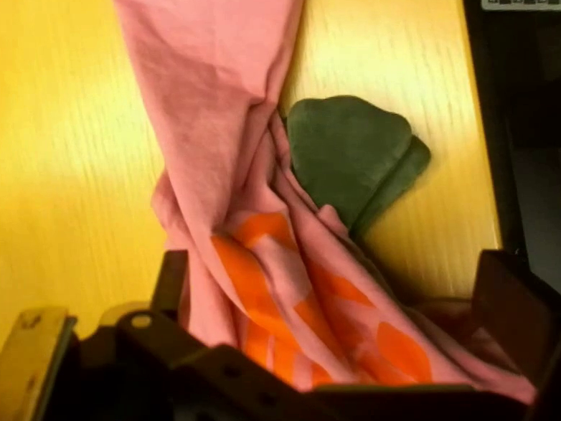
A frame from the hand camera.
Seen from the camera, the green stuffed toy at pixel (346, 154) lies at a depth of 291 millimeters.
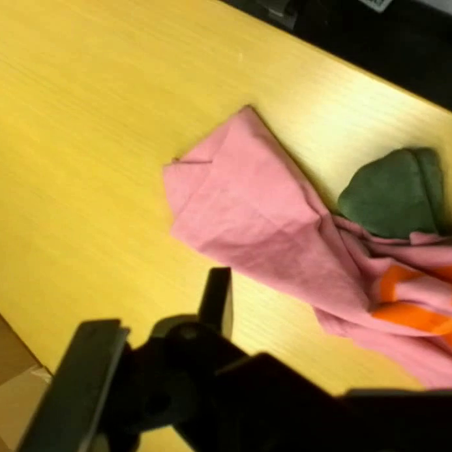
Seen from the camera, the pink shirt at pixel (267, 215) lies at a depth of 403 millimeters.
